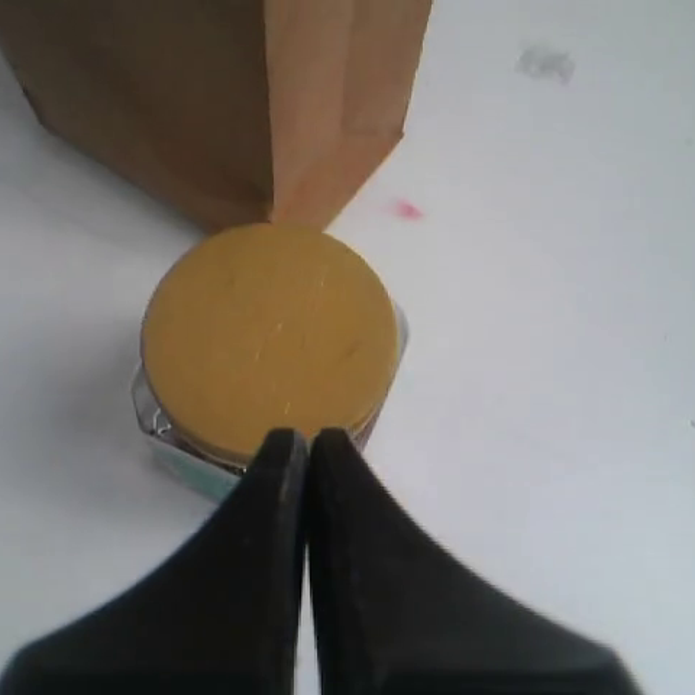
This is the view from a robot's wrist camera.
Please give the horizontal and the vertical move that line up the jaws with the bag at pixel x=245, y=109. Answer in a sentence.
=> The move is 0.8 in to the left and 2.0 in up.
For alignment with the jar at pixel x=271, y=329, what lateral step should the arm take? Tell me briefly.
=> Should be 0.4 in to the left.
How much further along its pointing direction must the tool tip go to reach the level of the jar at pixel x=271, y=329? Tell me briefly.
=> Something like 5.5 in.
What's the range from the camera to the bag at pixel x=245, y=109? Answer in a sentence.
=> The depth is 12.1 in.
